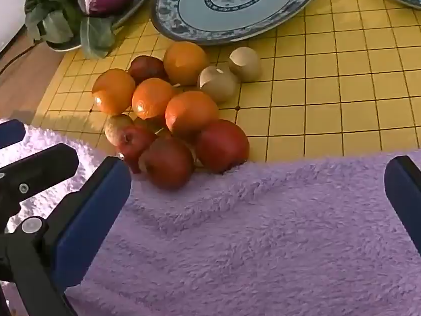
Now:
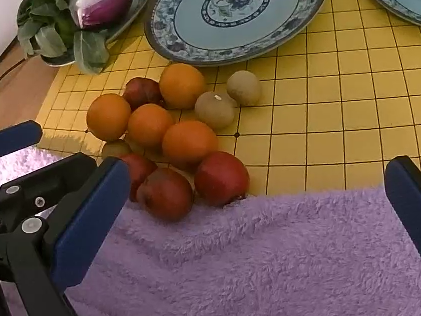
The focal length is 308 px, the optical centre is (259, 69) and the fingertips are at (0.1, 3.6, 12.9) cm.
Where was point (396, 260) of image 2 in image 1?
[394, 224]
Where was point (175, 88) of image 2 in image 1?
[179, 64]
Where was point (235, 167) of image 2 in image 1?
[236, 135]
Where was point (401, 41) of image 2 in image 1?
[396, 22]
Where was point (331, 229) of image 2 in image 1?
[329, 194]
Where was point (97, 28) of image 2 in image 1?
[104, 14]
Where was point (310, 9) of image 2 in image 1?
out of view
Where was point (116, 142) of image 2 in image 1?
[120, 116]
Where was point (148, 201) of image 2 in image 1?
[150, 167]
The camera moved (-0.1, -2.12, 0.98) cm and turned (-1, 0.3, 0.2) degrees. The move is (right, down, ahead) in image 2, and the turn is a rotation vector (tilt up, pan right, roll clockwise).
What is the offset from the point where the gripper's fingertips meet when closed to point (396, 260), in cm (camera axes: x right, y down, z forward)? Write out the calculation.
Same point in image 1: (394, 224)
Lens distortion: too large to triangulate
Depth ~ 12.6 cm
Right of the camera ~ 7.1 cm
Down from the camera ~ 9.9 cm
From the fingertips = (right, down, depth) - fingertips = (7.1, 9.9, 12.6) - (0.1, 3.6, 12.9) = (7.0, 6.3, -0.3) cm
Between the fingers? no
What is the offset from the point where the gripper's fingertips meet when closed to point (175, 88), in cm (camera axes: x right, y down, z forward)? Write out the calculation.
Same point in image 1: (179, 64)
Lens distortion: small
Corrected for the turn = (179, 64) rotated by (1, -0.3, -0.2) degrees = (177, 59)
Parallax in y = 59 - 88 = -29 px
Pixels from centre = 59 - 69 = -10 px
Depth = (focal length * move down - pixels from centre * move ahead) / parallax = (308 * (-2.12) - (-10) * 0.98) / (-29) = (-652.96 - (-9.8)) / (-29) = -643.16 / (-29) = 22.2 cm
Right of the camera = (x - centre x) * depth / focal length = (175 - 259) * 22.2 / 308 = -6.1 cm
Down from the camera = (y - centre y) * depth / focal length = (88 - 69) * 22.2 / 308 = 1.4 cm
From the fingertips = (right, down, depth) - fingertips = (-6.1, 1.4, 22.2) - (0.1, 3.6, 12.9) = (-6.2, -2.2, 9.3) cm
Between the fingers? no
